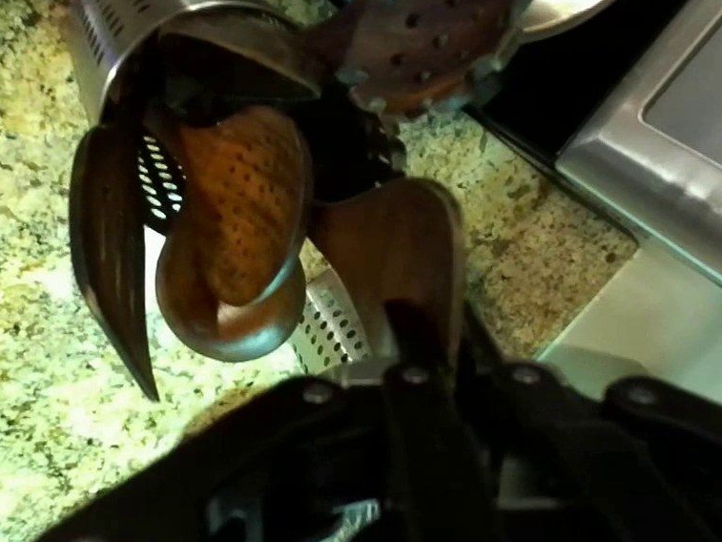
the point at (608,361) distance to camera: 0.614 meters
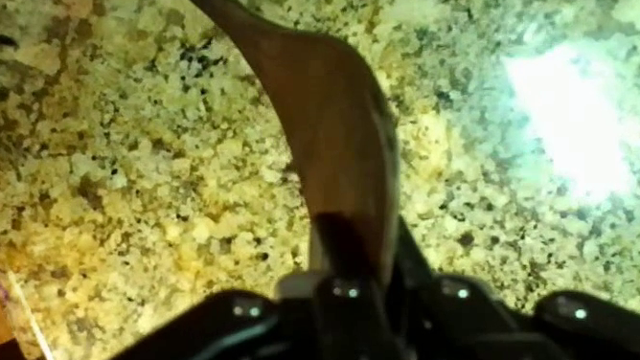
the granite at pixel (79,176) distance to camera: 0.380 meters
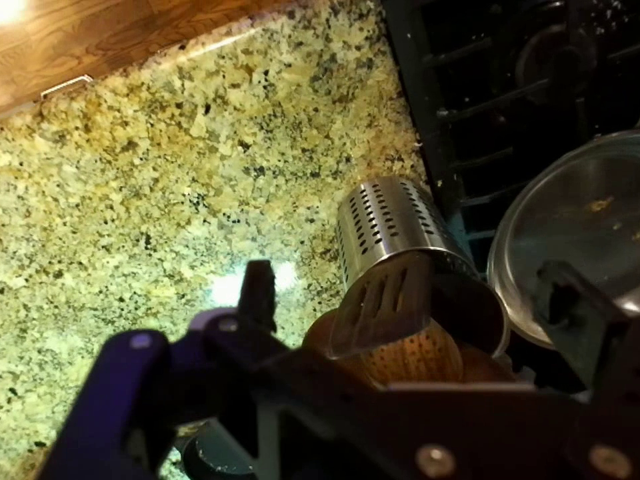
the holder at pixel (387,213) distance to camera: 0.478 meters
